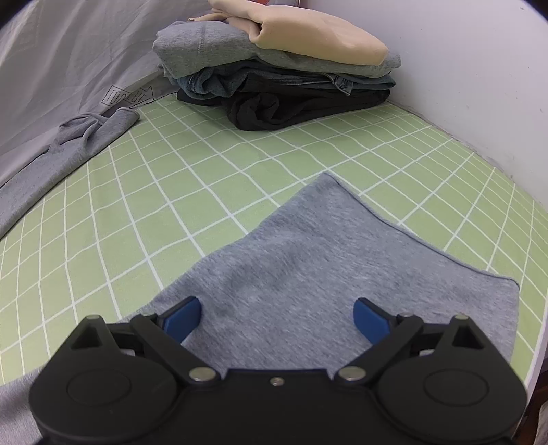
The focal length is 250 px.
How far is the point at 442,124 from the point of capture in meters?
0.364

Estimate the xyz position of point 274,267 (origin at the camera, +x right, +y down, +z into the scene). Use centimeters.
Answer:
(-0.4, 2.0, 17.4)

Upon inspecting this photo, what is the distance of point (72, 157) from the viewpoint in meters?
0.258

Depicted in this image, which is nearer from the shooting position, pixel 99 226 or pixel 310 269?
pixel 310 269

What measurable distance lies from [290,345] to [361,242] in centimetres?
9.8

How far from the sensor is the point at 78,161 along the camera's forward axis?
10.42 inches

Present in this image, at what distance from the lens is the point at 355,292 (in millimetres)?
163

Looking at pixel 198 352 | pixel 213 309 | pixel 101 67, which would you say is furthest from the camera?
pixel 101 67

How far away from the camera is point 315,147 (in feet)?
0.927

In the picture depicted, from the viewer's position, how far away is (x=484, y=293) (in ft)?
0.525

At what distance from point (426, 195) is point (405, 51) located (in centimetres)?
32.4

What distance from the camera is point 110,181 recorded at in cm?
24.3

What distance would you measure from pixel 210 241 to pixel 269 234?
4.5 centimetres

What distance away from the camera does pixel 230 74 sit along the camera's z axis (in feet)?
0.882

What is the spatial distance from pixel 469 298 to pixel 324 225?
0.134 metres

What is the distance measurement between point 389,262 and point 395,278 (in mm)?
14

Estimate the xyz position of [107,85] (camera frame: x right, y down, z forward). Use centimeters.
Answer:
(-32.3, -28.7, 33.2)

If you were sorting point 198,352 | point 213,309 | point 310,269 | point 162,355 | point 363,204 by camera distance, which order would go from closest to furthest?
1. point 162,355
2. point 198,352
3. point 213,309
4. point 310,269
5. point 363,204

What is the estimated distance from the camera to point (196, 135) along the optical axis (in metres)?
0.304

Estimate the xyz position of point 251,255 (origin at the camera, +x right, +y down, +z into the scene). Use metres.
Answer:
(-0.020, 0.012, 0.177)

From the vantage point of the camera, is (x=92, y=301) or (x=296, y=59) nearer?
(x=92, y=301)

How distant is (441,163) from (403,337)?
0.314m

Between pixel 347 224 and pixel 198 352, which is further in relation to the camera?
pixel 347 224
